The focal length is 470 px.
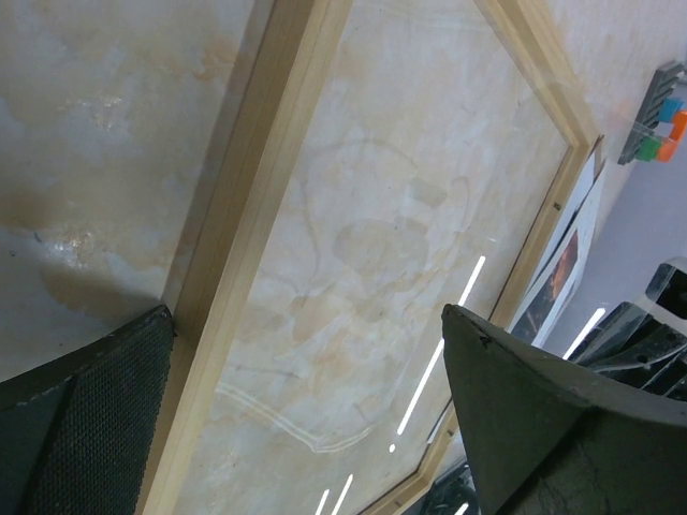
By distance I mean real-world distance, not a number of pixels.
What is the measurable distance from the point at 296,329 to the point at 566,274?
2.051 feet

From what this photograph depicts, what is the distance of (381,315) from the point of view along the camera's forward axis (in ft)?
0.912

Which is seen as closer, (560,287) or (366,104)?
(366,104)

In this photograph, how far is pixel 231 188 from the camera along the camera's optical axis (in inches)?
5.68

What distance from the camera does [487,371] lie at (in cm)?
11.3

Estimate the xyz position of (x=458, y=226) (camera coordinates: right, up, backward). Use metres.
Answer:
(0.076, 0.020, -0.315)

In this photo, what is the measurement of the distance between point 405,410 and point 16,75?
364 millimetres

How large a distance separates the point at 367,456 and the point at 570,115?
0.322 meters

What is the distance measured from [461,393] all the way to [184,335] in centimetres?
9.0

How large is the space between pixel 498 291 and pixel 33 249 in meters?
0.426

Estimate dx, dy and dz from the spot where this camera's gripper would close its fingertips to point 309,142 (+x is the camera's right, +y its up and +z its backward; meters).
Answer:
(-0.001, 0.061, -0.019)

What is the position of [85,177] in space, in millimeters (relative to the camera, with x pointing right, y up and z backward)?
(-64, 20, -109)

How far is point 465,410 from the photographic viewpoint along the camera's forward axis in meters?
0.128

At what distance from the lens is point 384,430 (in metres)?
0.374

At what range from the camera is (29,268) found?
107 mm

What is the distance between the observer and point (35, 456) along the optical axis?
70 mm

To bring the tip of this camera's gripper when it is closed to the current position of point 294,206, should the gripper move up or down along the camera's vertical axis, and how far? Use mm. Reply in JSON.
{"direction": "up", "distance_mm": 39}

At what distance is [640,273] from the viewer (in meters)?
0.874

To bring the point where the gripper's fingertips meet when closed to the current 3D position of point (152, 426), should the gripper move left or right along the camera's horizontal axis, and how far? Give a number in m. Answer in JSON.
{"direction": "left", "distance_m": 0.042}

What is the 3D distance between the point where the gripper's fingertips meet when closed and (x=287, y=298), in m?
0.049

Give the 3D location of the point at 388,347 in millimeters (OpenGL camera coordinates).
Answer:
(28, -59, -306)

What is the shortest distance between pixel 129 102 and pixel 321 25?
0.217 ft

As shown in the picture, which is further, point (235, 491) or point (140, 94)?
point (235, 491)

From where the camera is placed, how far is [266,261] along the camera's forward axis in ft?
0.578

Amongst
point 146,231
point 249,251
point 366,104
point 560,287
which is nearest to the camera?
point 146,231

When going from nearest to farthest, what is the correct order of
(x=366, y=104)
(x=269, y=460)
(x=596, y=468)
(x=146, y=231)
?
(x=596, y=468), (x=146, y=231), (x=366, y=104), (x=269, y=460)

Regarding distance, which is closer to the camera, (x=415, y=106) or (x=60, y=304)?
(x=60, y=304)
